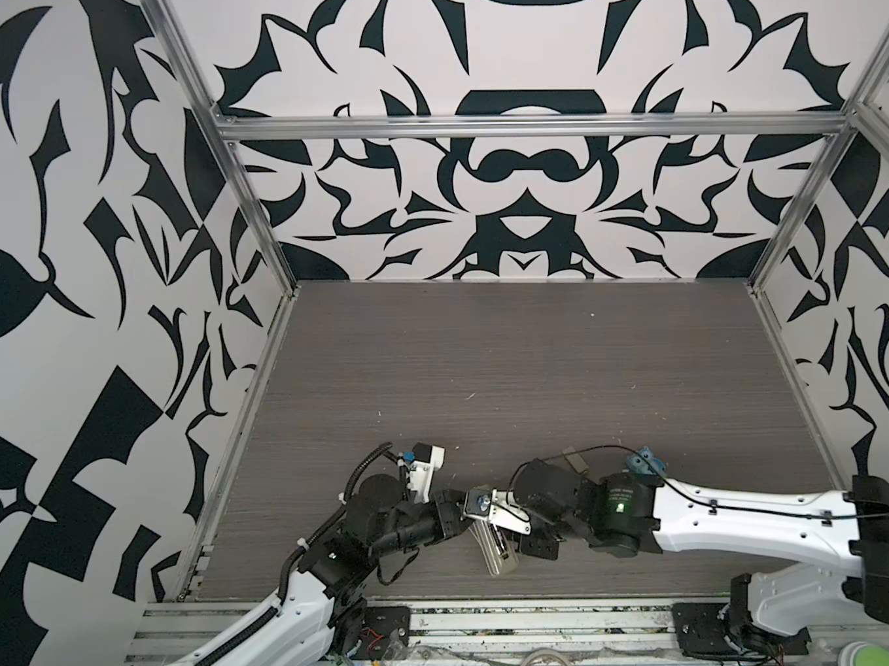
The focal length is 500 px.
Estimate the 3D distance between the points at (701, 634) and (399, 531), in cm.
48.4
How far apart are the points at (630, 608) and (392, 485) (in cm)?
44.0
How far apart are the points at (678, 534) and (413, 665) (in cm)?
47.2
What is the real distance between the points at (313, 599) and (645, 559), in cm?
52.9
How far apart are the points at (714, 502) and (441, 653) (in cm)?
49.3
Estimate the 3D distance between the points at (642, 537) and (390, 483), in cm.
32.7
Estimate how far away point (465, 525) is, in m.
0.73
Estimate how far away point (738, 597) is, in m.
0.67
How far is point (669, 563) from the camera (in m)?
0.83
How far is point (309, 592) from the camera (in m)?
0.58
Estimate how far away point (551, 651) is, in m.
0.73
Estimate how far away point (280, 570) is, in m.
0.59
